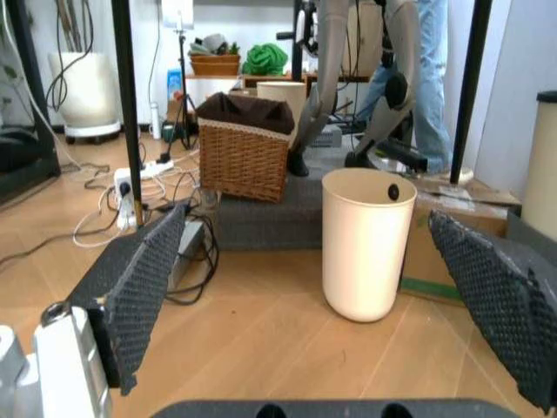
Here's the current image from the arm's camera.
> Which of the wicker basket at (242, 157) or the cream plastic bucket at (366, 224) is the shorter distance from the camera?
cream plastic bucket
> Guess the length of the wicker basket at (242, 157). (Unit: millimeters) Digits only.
296
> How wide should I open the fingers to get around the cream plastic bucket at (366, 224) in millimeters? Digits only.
194
